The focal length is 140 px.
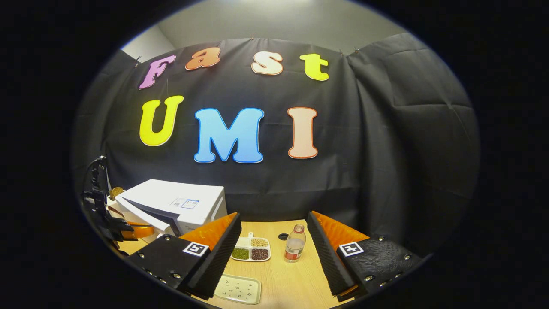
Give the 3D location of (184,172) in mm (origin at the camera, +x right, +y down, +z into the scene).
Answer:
(-456, 88, 575)

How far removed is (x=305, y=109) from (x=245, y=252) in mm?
794

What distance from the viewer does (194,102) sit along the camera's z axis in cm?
56.3

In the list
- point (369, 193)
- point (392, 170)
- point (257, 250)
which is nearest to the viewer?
point (257, 250)

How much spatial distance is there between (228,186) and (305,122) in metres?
0.520

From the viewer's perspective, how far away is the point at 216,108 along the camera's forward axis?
590 millimetres

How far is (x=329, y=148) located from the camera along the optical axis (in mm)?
691

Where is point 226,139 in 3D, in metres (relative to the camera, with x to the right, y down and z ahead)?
(-0.229, -0.094, 0.609)

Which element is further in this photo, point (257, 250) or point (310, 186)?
point (310, 186)

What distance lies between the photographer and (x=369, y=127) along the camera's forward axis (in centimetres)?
62.4

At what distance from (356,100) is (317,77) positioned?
291 mm

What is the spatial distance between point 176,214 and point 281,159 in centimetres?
51.8

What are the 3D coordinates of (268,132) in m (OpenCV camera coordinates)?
(-0.032, -0.132, 0.641)

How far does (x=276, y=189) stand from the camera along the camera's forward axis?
65.3 centimetres

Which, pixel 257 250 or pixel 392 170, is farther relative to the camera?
pixel 392 170

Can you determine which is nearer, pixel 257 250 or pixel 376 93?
pixel 257 250

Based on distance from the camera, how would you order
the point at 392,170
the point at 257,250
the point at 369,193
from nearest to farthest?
the point at 257,250
the point at 392,170
the point at 369,193

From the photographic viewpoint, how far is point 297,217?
0.670m

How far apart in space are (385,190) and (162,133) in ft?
4.050

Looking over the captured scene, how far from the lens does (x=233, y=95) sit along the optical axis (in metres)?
0.600

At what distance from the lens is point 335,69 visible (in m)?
0.683

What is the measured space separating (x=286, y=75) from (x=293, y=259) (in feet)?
3.171

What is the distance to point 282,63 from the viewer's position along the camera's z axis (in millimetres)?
636
